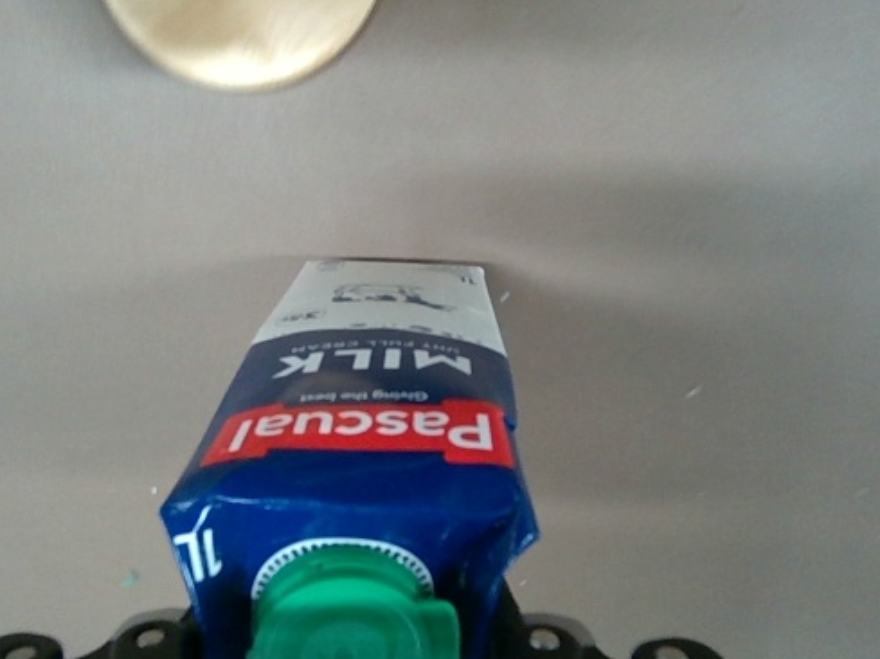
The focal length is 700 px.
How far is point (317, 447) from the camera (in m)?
0.133
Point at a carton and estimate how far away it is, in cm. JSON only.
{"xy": [366, 442], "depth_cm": 13.5}
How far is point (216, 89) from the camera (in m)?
0.307
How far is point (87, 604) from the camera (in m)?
0.387
